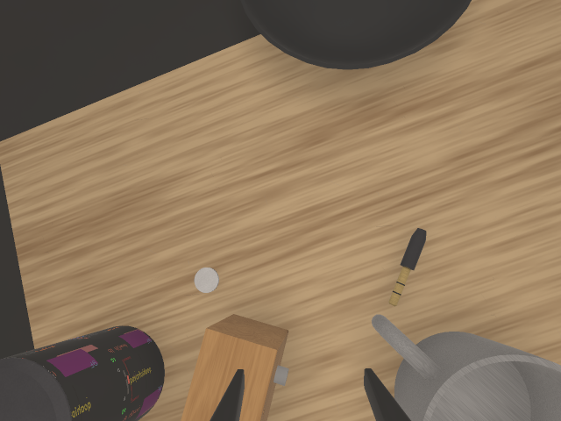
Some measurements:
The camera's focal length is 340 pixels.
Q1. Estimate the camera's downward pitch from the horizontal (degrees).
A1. 78°

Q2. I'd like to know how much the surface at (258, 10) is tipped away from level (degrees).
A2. 52°

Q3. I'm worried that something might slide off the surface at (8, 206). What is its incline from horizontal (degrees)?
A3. 2°

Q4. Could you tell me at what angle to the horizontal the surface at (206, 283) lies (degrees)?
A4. 0°

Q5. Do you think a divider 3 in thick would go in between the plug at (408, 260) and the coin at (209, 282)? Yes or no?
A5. yes

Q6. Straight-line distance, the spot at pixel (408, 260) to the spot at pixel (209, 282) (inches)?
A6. 6 in

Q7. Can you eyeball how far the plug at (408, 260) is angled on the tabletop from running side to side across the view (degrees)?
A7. 66°

